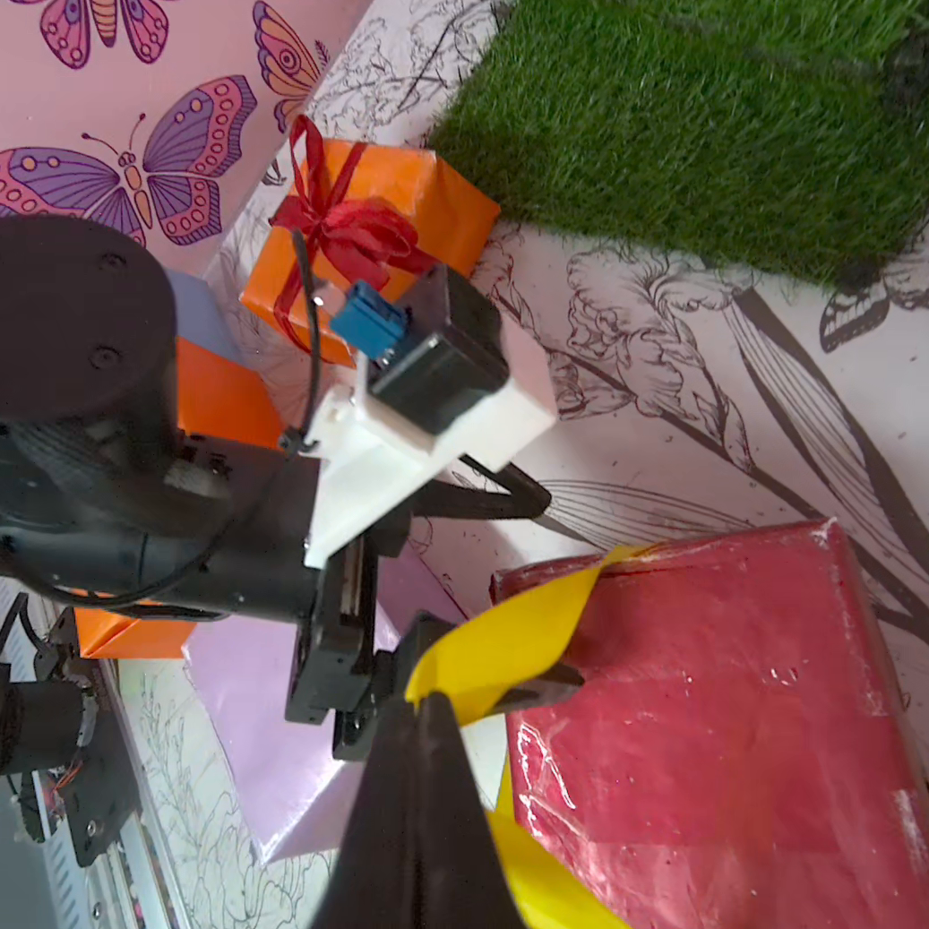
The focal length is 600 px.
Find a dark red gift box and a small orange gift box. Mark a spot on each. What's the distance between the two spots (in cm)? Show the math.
Dark red gift box: at (718, 786), depth: about 20.3 cm
Small orange gift box: at (383, 210), depth: about 37.9 cm
Difference in the image plane: about 25.8 cm
Depth difference = 37.9 - 20.3 = 17.6 cm
Distance = sqrt(difference in the image plane^2 + depth difference^2) = sqrt(25.8^2 + 17.6^2) = 31.2 cm
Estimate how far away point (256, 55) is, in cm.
66.1
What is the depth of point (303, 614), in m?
0.206
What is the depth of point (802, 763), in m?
0.193
